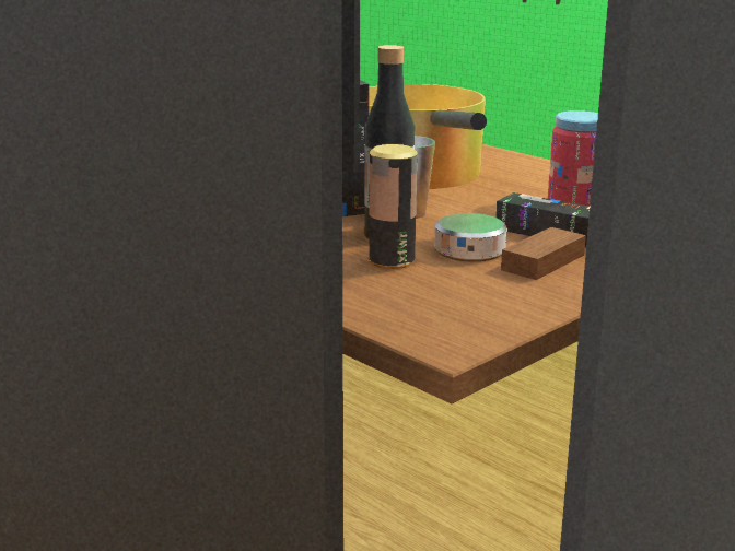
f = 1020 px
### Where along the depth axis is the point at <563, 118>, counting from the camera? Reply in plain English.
Roughly 4 ft from the viewpoint.

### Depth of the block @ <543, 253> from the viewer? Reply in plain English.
Looks like 4 ft.

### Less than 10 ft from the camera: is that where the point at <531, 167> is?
yes

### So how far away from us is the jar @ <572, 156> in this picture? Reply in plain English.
About 4 ft.

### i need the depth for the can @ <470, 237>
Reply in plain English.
4 ft, roughly.

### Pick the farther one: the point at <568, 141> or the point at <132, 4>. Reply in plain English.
Farther: the point at <568, 141>

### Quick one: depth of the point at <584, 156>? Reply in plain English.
The point at <584, 156> sits about 4 ft away.

